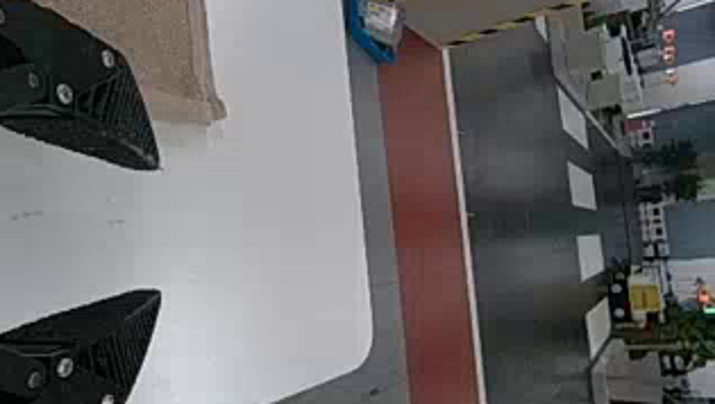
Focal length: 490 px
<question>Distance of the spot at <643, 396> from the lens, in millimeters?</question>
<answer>6121 millimeters</answer>
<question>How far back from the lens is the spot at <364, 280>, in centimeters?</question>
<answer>49 centimeters</answer>
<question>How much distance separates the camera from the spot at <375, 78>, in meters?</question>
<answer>2.29 meters</answer>
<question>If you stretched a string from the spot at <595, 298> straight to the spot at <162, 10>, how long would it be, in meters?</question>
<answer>7.38 meters</answer>
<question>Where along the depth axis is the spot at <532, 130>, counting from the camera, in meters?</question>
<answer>4.85 meters</answer>
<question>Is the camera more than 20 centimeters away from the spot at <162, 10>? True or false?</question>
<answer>True</answer>
